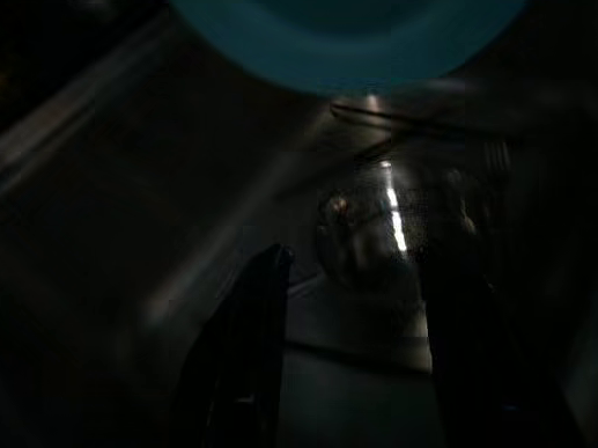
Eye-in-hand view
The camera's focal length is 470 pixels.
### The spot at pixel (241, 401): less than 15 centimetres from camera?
yep

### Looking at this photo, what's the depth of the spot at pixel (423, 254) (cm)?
Roughly 10.7 centimetres from the viewpoint.

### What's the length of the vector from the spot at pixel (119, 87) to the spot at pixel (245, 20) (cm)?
Roughly 15.9 centimetres.

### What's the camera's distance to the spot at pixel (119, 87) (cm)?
The camera is 38.7 centimetres from the spot at pixel (119, 87).

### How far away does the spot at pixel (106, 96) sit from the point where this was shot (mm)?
Roughly 380 millimetres.

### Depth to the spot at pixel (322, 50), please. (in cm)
Close to 27.8 centimetres.

